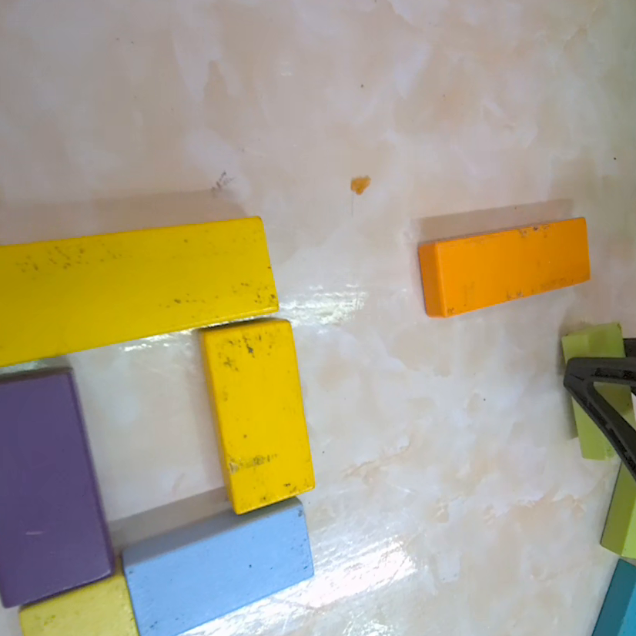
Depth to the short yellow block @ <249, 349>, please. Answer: 17.3 centimetres.
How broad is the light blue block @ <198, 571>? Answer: 3.1 centimetres.
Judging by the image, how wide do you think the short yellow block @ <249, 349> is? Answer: 3.0 centimetres.
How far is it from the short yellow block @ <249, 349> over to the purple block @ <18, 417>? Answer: 6.6 centimetres.
